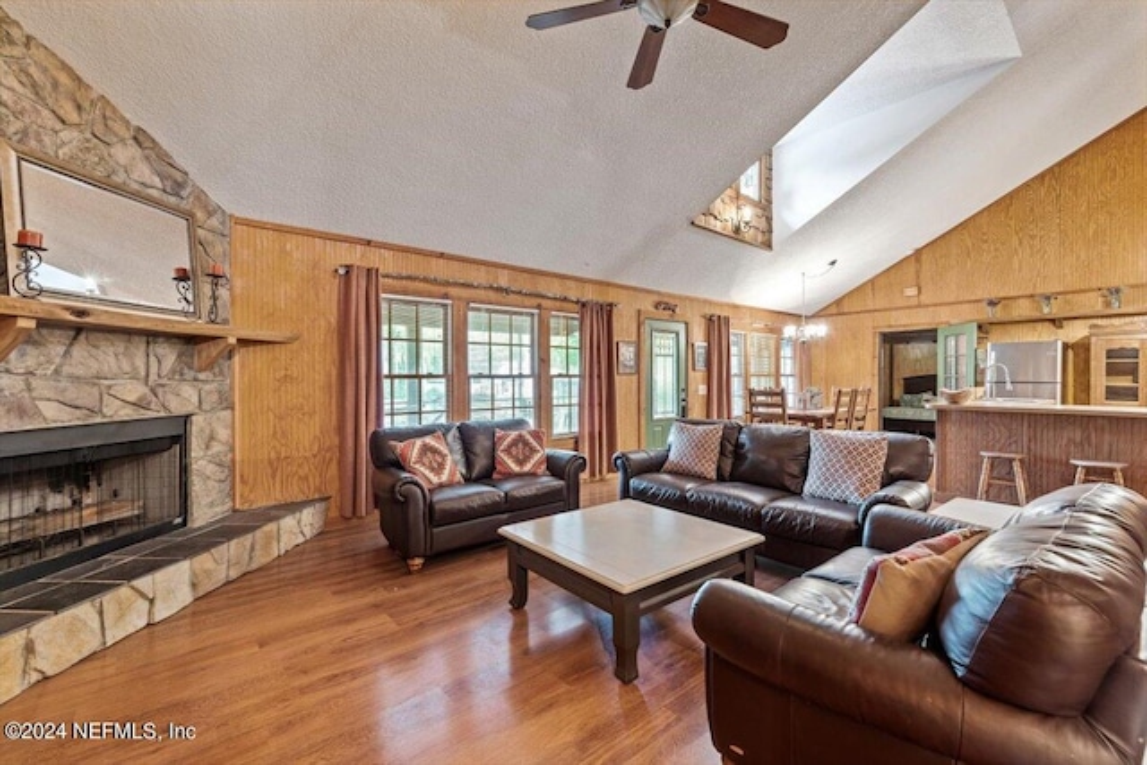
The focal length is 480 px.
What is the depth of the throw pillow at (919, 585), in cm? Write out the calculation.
Endpoints: (966, 527), (889, 642)
Real span: about 35.9 cm
Apparent span = sqrt((966 - 889)^2 + (642 - 527)^2) = 138 px
Depth = focal length * real span / apparent span = 480 * 35.9 / 138 = 124.9 cm
